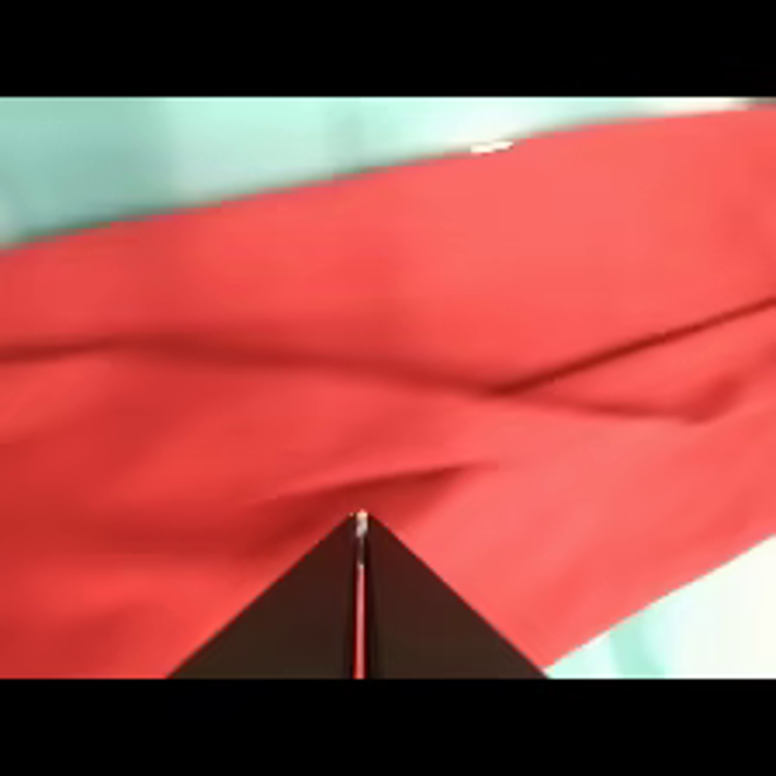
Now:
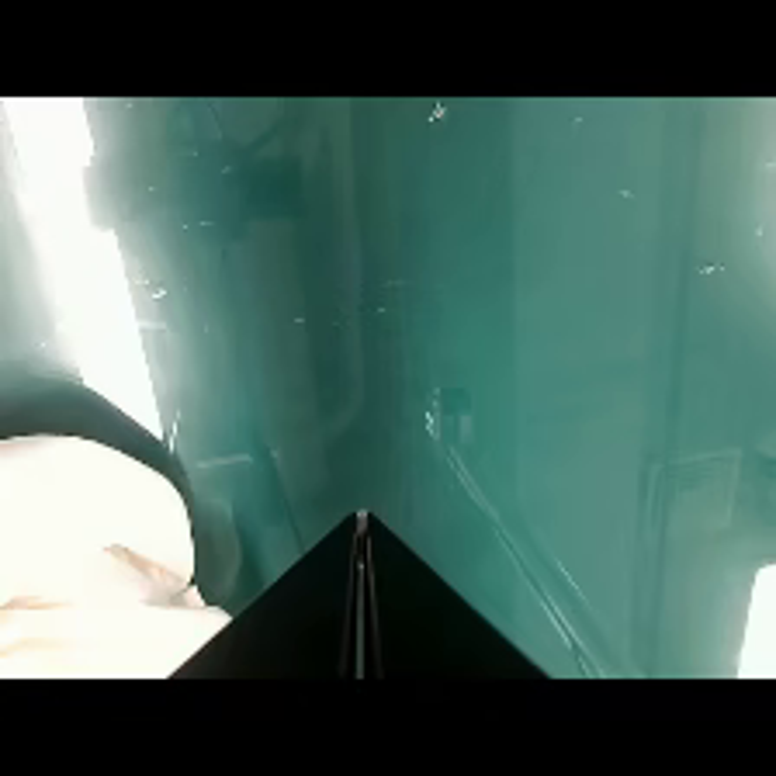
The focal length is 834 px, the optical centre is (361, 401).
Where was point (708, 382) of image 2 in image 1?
out of view
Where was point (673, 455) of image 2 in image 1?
out of view
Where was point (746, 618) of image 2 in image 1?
out of view
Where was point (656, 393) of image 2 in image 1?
out of view
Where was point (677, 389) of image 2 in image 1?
out of view
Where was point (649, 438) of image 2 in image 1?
out of view
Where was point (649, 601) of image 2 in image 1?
out of view
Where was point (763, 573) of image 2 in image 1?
out of view
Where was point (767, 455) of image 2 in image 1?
out of view
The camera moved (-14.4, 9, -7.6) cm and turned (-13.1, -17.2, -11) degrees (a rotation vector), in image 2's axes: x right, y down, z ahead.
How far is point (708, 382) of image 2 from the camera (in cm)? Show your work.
Match in image 1: out of view, so can't triangulate
Estimated depth ≈ 37.1 cm
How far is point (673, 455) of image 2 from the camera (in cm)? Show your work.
Match in image 1: out of view, so can't triangulate
Estimated depth ≈ 38.7 cm
